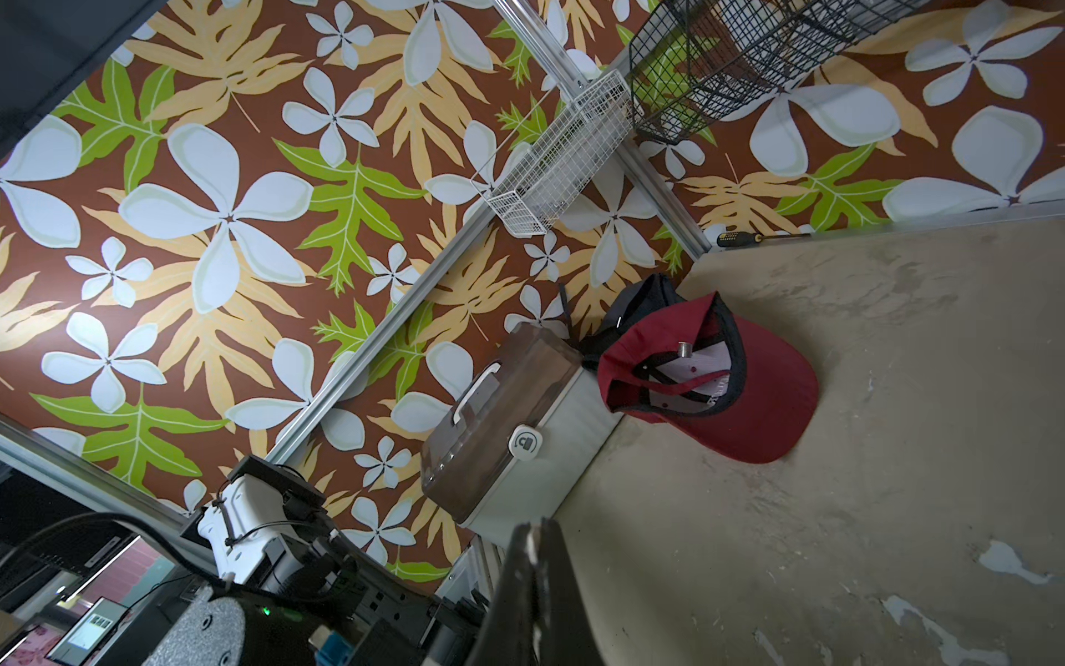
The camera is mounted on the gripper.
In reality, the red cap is 6.3 inches wide.
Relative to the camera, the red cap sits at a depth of 18.3 inches.
